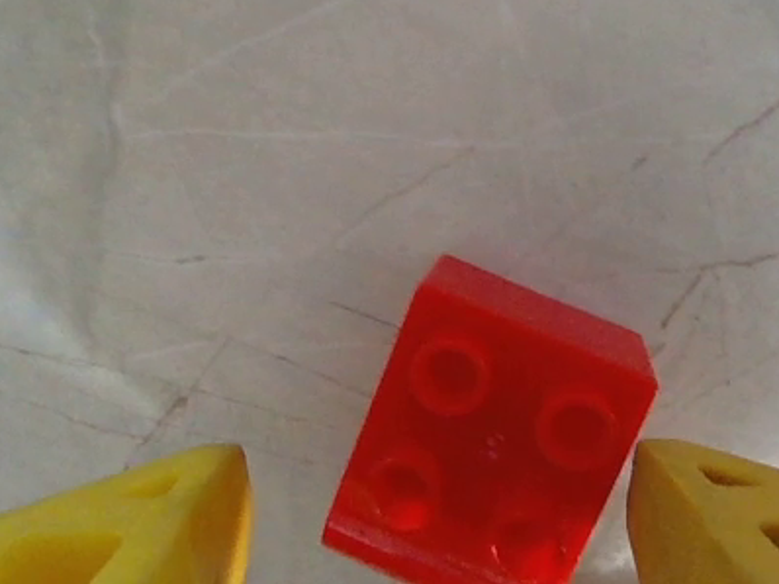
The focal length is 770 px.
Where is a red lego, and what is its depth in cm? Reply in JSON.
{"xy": [515, 396], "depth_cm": 9.1}
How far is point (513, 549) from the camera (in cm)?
9.3
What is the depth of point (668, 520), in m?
0.080
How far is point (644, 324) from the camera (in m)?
0.109
